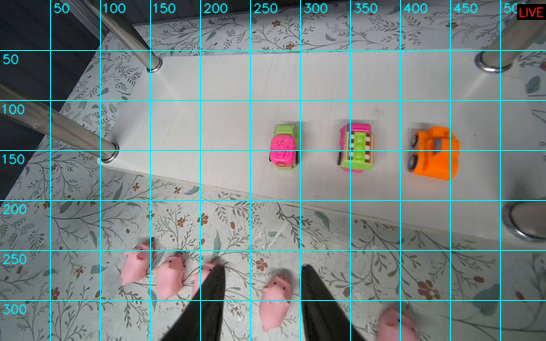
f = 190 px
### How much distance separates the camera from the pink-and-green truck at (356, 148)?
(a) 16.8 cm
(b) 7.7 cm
(a)

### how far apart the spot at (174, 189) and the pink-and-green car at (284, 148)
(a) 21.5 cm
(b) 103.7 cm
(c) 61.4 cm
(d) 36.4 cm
(a)

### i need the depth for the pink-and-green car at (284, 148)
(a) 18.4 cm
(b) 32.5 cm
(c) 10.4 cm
(a)

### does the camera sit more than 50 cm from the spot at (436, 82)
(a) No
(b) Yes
(a)

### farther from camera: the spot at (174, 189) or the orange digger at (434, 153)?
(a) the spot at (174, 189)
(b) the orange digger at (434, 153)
(a)

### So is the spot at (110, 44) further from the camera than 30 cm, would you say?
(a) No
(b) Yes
(b)

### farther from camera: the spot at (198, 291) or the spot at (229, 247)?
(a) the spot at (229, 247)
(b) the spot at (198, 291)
(a)

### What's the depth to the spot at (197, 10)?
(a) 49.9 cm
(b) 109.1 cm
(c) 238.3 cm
(a)

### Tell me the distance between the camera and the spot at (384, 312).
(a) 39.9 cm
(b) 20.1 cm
(b)

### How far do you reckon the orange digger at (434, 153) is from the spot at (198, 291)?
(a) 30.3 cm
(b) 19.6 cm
(b)

